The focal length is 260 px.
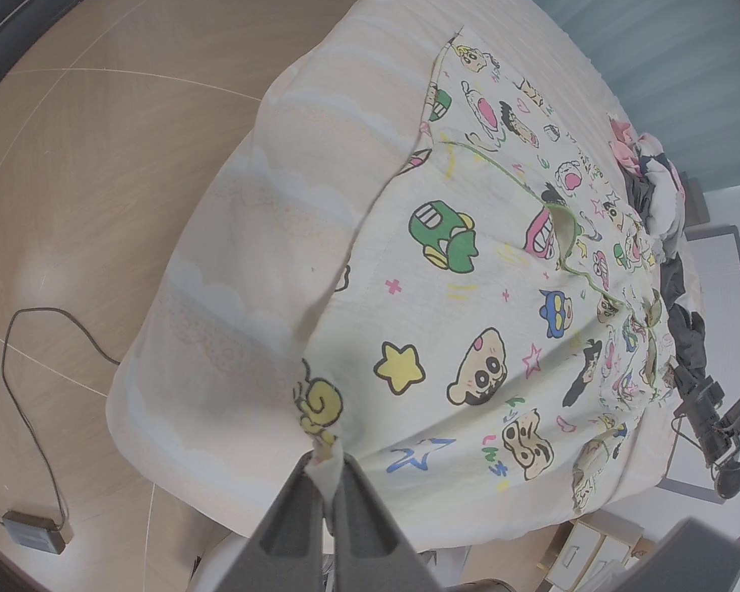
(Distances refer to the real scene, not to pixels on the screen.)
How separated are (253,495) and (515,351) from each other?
0.559ft

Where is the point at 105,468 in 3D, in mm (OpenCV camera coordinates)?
(-568, 375, 313)

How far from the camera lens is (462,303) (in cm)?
13.7

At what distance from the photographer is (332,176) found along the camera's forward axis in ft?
0.464

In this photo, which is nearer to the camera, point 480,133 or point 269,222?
point 269,222

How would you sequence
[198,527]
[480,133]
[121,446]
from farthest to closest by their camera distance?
[198,527]
[480,133]
[121,446]

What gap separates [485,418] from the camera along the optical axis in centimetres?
13.4

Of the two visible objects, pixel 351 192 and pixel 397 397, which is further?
pixel 351 192

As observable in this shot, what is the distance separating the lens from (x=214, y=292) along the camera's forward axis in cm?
11.4

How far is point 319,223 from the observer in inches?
5.23

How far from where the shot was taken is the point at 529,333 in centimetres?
15.9

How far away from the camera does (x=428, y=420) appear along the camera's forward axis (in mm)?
119

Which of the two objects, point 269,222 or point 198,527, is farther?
point 198,527

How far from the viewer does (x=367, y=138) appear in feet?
0.517

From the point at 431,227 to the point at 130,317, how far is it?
22.82 inches

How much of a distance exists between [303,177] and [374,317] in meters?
0.088

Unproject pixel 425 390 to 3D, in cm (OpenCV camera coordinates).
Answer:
(2.7, 4.4, 12.0)

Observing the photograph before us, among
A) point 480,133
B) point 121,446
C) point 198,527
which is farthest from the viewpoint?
point 198,527

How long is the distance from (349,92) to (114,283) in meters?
0.570

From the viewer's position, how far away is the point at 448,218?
5.72 inches

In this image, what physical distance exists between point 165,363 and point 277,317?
6.4 centimetres

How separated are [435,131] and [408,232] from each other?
106 mm

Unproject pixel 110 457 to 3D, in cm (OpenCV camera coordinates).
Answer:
(-55.2, 34.7, 32.4)
